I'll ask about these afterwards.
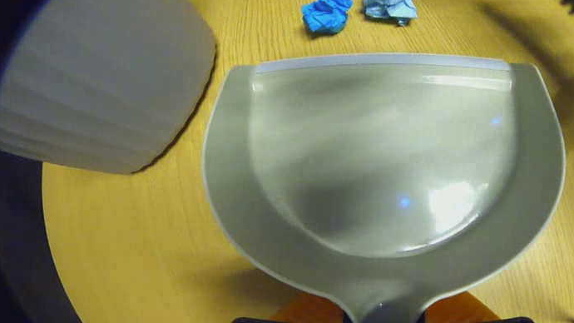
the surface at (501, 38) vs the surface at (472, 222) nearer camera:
the surface at (472, 222)
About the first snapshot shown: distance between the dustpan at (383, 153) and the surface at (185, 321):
9.8 in
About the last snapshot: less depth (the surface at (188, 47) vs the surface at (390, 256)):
the surface at (390, 256)
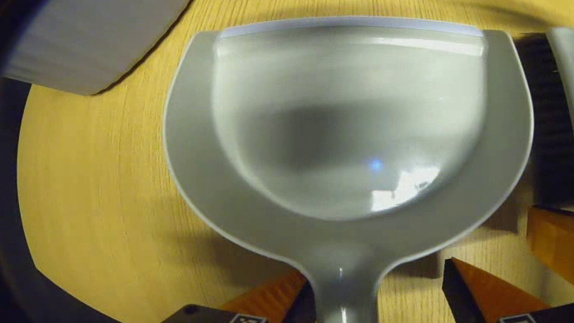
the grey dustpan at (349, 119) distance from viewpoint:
5.6 in
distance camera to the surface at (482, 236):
4.7 in
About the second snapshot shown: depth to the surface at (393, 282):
5.2 in
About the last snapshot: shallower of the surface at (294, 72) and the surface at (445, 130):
the surface at (445, 130)
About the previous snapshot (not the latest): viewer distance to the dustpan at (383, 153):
5.6 in
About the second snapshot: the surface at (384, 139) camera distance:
5.4 in
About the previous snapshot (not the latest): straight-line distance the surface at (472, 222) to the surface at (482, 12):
8.8 in
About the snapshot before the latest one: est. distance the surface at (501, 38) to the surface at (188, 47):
10.3 in
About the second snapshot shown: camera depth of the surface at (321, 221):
5.5 in
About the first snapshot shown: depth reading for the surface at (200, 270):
8.0 in
